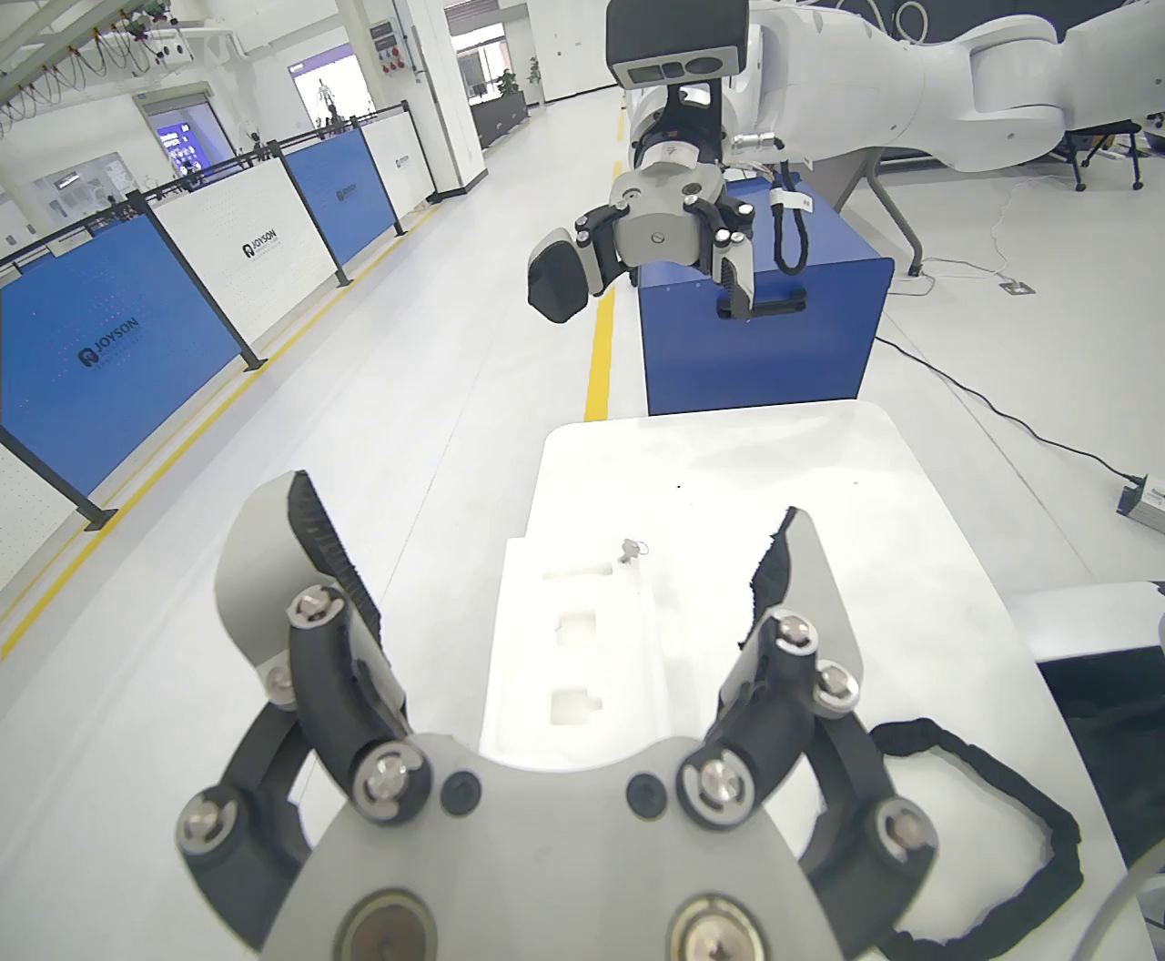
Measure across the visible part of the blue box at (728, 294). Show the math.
Real size ≈ 40.4 cm
Endpoints: (640, 302), (889, 281)
Apparent size = √((889 − 640)² + (302 − 281)²) = 250 px
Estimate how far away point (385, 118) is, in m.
4.475
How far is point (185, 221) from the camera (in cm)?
257.0
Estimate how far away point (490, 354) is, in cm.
242.6
